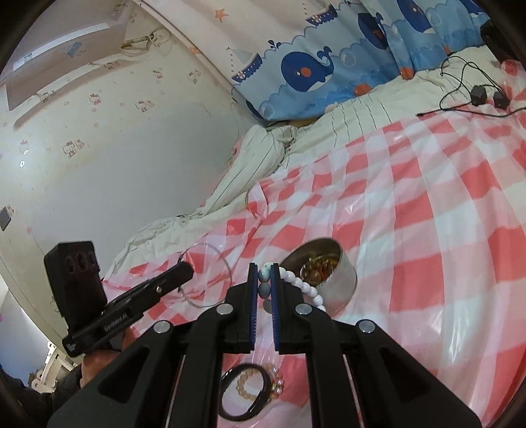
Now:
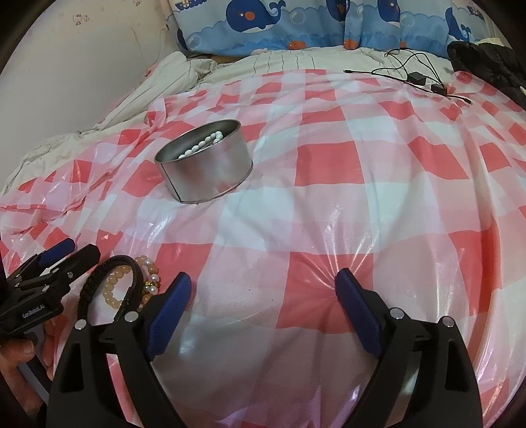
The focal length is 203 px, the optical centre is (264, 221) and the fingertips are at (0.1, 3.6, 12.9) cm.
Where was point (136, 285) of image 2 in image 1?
[266, 387]
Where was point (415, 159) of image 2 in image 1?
[492, 263]
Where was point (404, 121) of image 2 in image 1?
[484, 200]
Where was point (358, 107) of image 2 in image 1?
[444, 189]
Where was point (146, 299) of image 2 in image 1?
[273, 396]
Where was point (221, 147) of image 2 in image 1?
[332, 280]
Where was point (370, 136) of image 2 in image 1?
[455, 240]
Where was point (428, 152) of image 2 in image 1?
[506, 247]
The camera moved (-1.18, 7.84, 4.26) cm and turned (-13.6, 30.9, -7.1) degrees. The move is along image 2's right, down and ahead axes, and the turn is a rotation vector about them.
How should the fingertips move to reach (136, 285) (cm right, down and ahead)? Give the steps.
In image 1: (266, 387)
Lens distortion: too large to triangulate
Estimated depth ≈ 12.0 cm
Right of the camera ≈ -9.2 cm
Down from the camera ≈ 4.6 cm
Offset = (right, down, depth) - fingertips = (-9.2, 4.6, 12.0) - (0.1, 3.6, 12.9) = (-9.3, 1.0, -0.9) cm
Between the fingers? no
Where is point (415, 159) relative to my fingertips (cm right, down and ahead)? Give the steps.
In image 1: (492, 263)
Lens distortion: too large to triangulate
Estimated depth ≈ 13.3 cm
Right of the camera ≈ 13.0 cm
Down from the camera ≈ -5.3 cm
Offset = (right, down, depth) - fingertips = (13.0, -5.3, 13.3) - (0.1, 3.6, 12.9) = (12.9, -8.9, 0.4) cm
Between the fingers? no
